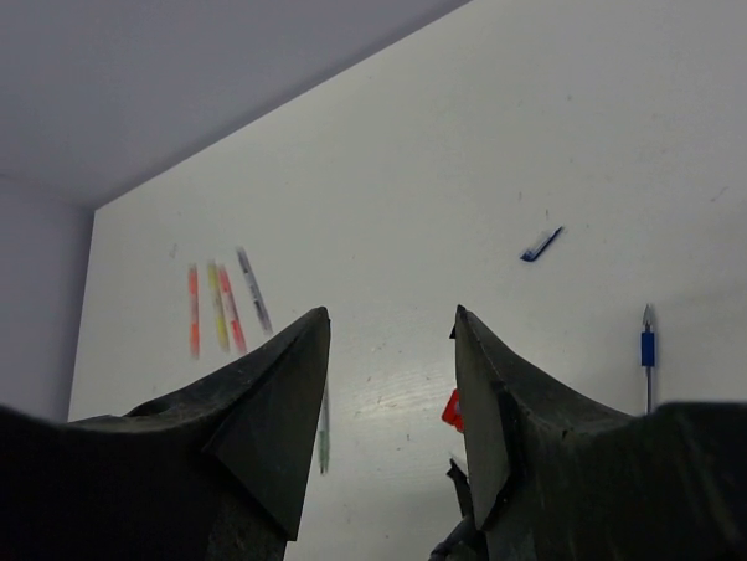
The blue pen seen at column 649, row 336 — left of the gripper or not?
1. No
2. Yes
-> 1
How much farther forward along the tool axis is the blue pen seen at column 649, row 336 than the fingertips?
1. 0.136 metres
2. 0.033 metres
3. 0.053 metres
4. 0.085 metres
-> 1
